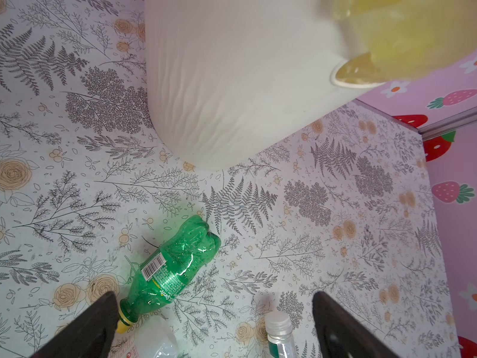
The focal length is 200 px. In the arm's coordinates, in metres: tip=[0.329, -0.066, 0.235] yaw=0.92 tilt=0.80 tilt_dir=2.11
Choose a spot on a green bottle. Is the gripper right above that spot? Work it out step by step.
Green bottle: at (168, 270)
Spot straight below the gripper: (166, 269)
Offset right in the picture ≈ 0.003 m
Offset up in the picture ≈ -0.002 m
Picture right, in the arm's axes = (cos(yaw), sin(yaw)) = (cos(0.92), sin(0.92)) = (0.606, 0.796)
Picture up, in the arm's axes = (-sin(yaw), cos(yaw)) = (-0.796, 0.606)
Move = offset right × picture right + offset up × picture up = 0.003 × (0.606, 0.796) + (-0.002) × (-0.796, 0.606) = (0.003, 0.001) m
Target = tip + move = (0.329, -0.066) + (0.003, 0.001) = (0.332, -0.065) m
Length of the move = √(0.003² + 0.001²) = 0.003 m
Lined up (within 0.02 m)? 0.003 < 0.02, so yes
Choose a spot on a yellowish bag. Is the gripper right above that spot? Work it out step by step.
Yellowish bag: at (416, 36)
Spot straight below the gripper: (166, 269)
Offset right in the picture ≈ 0.068 m
Offset up in the picture ≈ 0.104 m
Picture right, in the arm's axes = (cos(yaw), sin(yaw)) = (cos(0.92), sin(0.92)) = (0.606, 0.796)
Picture up, in the arm's axes = (-sin(yaw), cos(yaw)) = (-0.796, 0.606)
Move = offset right × picture right + offset up × picture up = 0.068 × (0.606, 0.796) + 0.104 × (-0.796, 0.606) = (-0.042, 0.117) m
Target = tip + move = (0.329, -0.066) + (-0.042, 0.117) = (0.287, 0.051) m
Length of the move = √((-0.042)² + 0.117²) = 0.124 m
Lined up (within 0.02 m)? 0.124 ≥ 0.02, so no
